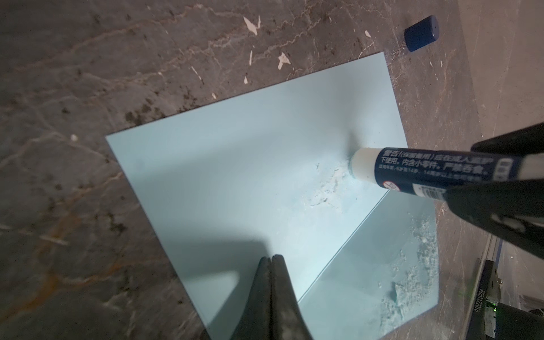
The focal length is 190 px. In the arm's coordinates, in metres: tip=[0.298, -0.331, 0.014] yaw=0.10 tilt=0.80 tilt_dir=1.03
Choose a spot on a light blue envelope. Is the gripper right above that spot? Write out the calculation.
Light blue envelope: at (246, 188)
Where the gripper would land: (265, 267)
Gap right in the picture ≈ -0.013 m
Gap up in the picture ≈ 0.039 m
Picture right, in the arm's axes = (cos(yaw), sin(yaw)) = (cos(0.10), sin(0.10)) = (0.995, 0.100)
Picture up, in the arm's axes = (-sin(yaw), cos(yaw)) = (-0.100, 0.995)
Move = gap right × picture right + gap up × picture up = -0.013 × (0.995, 0.100) + 0.039 × (-0.100, 0.995) = (-0.017, 0.038) m
Target = tip + move = (0.298, -0.331) + (-0.017, 0.038) = (0.281, -0.293) m
Distance to move = √((-0.017)² + 0.038²) = 0.042 m
Lined up (within 0.02 m)? 0.042 ≥ 0.02, so no
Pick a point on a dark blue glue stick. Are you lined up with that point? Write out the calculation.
Dark blue glue stick: at (416, 171)
Where the gripper would land: (265, 267)
Gap right in the picture ≈ 0.065 m
Gap up in the picture ≈ 0.046 m
Picture right, in the arm's axes = (cos(yaw), sin(yaw)) = (cos(0.10), sin(0.10)) = (0.995, 0.100)
Picture up, in the arm's axes = (-sin(yaw), cos(yaw)) = (-0.100, 0.995)
Move = gap right × picture right + gap up × picture up = 0.065 × (0.995, 0.100) + 0.046 × (-0.100, 0.995) = (0.060, 0.052) m
Target = tip + move = (0.298, -0.331) + (0.060, 0.052) = (0.358, -0.279) m
Distance to move = √(0.060² + 0.052²) = 0.079 m
Lined up (within 0.02 m)? 0.079 ≥ 0.02, so no
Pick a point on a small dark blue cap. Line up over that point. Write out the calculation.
Small dark blue cap: at (422, 33)
Where the gripper would land: (265, 267)
Gap right in the picture ≈ 0.184 m
Gap up in the picture ≈ 0.196 m
Picture right, in the arm's axes = (cos(yaw), sin(yaw)) = (cos(0.10), sin(0.10)) = (0.995, 0.100)
Picture up, in the arm's axes = (-sin(yaw), cos(yaw)) = (-0.100, 0.995)
Move = gap right × picture right + gap up × picture up = 0.184 × (0.995, 0.100) + 0.196 × (-0.100, 0.995) = (0.163, 0.213) m
Target = tip + move = (0.298, -0.331) + (0.163, 0.213) = (0.461, -0.118) m
Distance to move = √(0.163² + 0.213²) = 0.268 m
Lined up already (within 0.02 m)? 0.268 ≥ 0.02, so no
